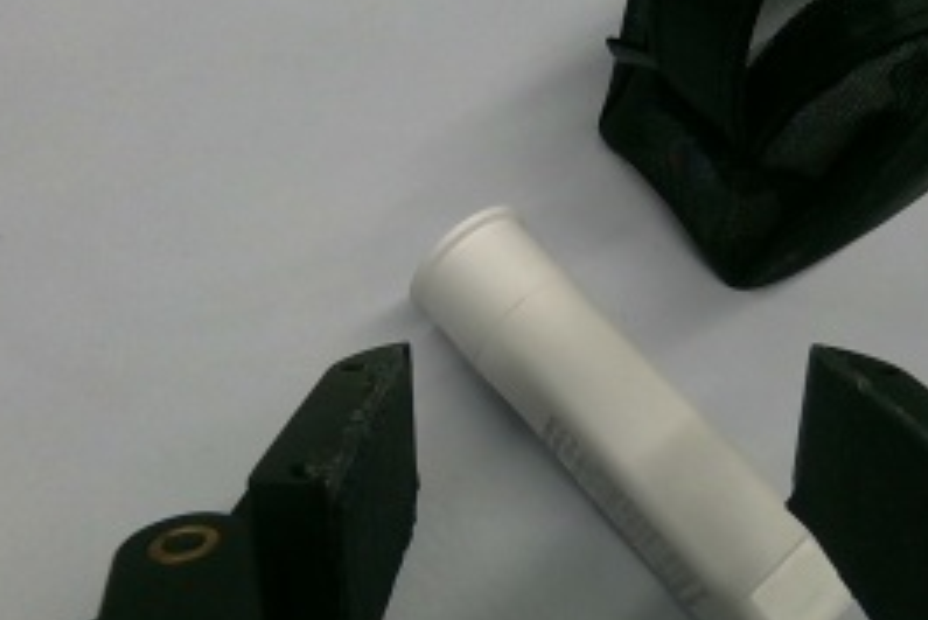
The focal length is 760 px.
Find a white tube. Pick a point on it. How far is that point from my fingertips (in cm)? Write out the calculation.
Where the fingertips would meet: pixel (607, 401), depth ≈ 11.4 cm
White tube: pixel (695, 509), depth ≈ 12.2 cm
Forward = object depth - fingertip depth = 12.2 - 11.4 = 0.8 cm
Right of the fingertips ≈ 1.5 cm
Down from the fingertips ≈ 1.8 cm
Straight-line distance = √(forward² + right² + down²) = √(0.8² + 1.5² + 1.8²) = 2.5 cm
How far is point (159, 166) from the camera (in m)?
0.168
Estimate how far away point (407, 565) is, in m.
0.133
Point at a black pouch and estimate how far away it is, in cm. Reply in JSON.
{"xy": [786, 145], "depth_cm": 13.4}
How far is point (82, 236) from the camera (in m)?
0.159
